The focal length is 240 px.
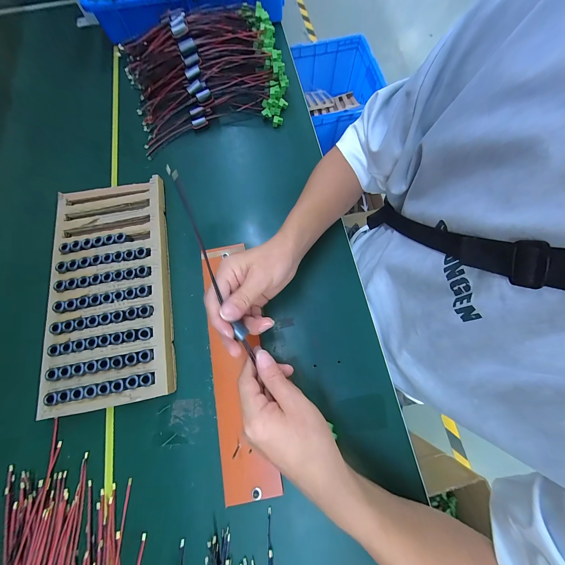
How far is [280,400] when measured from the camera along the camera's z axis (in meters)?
0.234

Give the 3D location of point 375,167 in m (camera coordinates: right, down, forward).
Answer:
(0.126, -0.156, 0.324)

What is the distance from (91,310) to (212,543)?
1.108 ft

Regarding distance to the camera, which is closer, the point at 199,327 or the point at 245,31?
the point at 199,327

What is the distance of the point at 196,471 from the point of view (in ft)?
1.031

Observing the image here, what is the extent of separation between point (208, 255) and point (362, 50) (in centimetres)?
117.2

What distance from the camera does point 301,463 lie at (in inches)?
8.17

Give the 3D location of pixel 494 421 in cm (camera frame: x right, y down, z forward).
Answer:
(19.6, 12.9, 22.2)

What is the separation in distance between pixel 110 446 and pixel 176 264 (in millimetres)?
266

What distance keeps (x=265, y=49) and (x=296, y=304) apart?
49.8 centimetres

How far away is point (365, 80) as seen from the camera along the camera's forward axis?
981mm

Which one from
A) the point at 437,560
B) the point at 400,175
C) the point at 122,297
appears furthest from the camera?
the point at 122,297

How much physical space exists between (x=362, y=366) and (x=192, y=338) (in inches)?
10.05

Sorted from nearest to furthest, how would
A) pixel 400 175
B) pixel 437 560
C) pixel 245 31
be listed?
pixel 437 560 < pixel 400 175 < pixel 245 31

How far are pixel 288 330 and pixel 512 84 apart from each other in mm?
325

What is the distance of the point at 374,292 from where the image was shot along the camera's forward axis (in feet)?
1.259

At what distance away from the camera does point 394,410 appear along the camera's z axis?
326mm

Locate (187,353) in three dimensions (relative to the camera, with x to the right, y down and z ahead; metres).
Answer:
(-0.141, 0.105, 0.355)

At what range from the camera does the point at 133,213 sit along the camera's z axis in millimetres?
403

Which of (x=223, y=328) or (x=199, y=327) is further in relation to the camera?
(x=199, y=327)

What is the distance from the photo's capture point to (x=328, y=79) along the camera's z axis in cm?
108.0

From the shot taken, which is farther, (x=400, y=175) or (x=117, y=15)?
(x=117, y=15)

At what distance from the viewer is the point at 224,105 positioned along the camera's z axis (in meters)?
0.484
